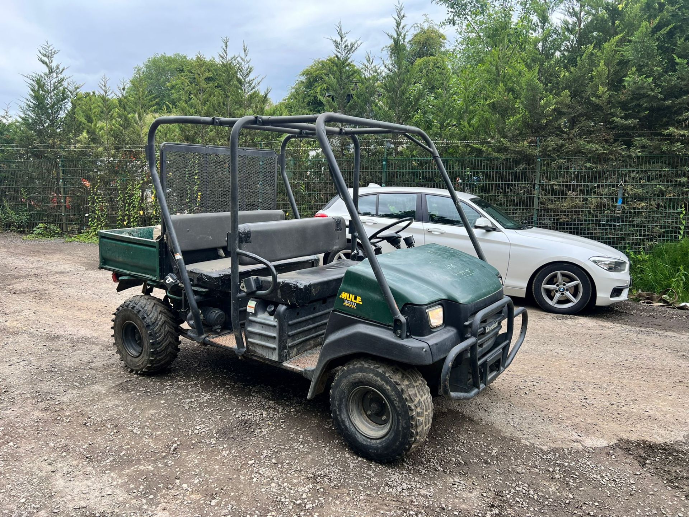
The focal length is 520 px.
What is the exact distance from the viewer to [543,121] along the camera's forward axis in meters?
9.71

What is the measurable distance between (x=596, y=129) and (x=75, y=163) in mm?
12112

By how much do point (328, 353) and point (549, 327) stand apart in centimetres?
400

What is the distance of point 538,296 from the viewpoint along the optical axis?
715 centimetres

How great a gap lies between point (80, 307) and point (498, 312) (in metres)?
5.68

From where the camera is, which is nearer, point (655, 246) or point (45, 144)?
point (655, 246)

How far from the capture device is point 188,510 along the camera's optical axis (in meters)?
2.80

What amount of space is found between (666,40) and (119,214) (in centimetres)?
1241

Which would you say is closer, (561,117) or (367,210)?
(367,210)

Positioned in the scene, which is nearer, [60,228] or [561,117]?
[561,117]

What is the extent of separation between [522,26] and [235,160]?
16.5 meters

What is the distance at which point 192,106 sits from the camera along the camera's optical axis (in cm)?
1301

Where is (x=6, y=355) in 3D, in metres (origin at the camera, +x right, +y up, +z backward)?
(-3.30, -0.95, -5.11)

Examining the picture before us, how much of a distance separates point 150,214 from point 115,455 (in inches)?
412

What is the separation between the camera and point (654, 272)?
27.2ft

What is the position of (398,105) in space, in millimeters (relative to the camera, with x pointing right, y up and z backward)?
(1170, 3329, -11398)

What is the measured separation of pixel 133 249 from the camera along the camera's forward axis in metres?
4.71

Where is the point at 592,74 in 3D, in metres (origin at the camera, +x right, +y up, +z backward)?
(4.45, 3.29, -9.37)

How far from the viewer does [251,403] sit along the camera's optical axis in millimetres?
4082

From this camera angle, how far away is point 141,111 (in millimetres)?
13992

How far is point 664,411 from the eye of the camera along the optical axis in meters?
4.10

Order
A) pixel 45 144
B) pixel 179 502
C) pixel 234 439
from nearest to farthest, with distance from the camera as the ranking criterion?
pixel 179 502
pixel 234 439
pixel 45 144

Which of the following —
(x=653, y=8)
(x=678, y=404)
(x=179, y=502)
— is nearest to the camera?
(x=179, y=502)
